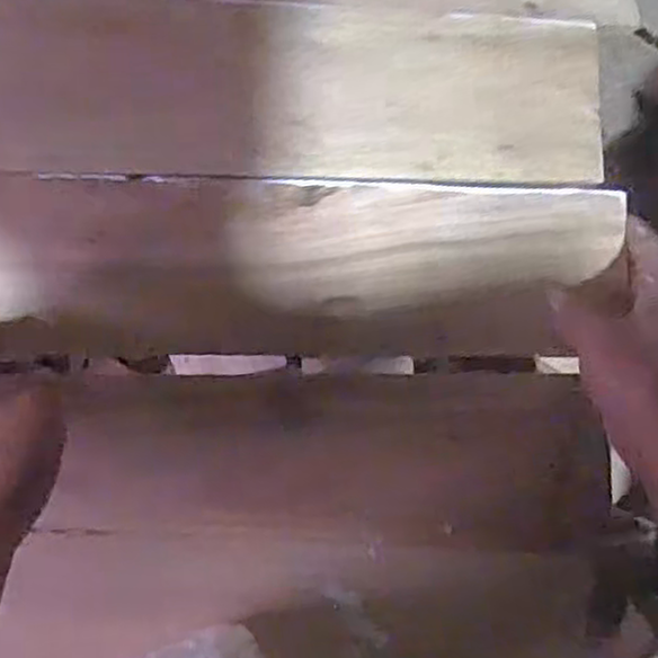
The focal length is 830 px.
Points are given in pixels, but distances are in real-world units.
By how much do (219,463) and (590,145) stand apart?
0.312m

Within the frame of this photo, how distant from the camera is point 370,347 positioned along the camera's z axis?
51.7 cm

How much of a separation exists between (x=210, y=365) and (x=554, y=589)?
26.7 centimetres

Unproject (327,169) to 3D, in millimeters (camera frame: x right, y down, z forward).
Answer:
(-2, -98, 512)

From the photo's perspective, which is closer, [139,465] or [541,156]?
[139,465]

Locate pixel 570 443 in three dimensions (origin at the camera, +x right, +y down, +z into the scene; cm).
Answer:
(15.2, 7.2, 53.6)

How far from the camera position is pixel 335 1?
515mm

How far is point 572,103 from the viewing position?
21.60 inches

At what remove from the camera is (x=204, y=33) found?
50.4 cm

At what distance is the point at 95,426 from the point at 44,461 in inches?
4.15

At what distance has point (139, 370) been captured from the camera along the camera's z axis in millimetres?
493

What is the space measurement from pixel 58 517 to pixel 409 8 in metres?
0.377

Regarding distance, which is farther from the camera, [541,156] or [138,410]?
[541,156]

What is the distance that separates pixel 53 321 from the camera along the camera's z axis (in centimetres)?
47.5

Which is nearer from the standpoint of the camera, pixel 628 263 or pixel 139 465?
pixel 139 465

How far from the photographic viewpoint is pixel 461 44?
0.531m

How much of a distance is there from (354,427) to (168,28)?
26.9cm

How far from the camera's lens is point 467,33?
0.533m

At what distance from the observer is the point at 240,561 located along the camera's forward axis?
1.619 ft

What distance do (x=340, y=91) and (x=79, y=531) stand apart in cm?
31.0

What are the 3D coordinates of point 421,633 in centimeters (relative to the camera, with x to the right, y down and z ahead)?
(5.9, 19.5, 53.3)
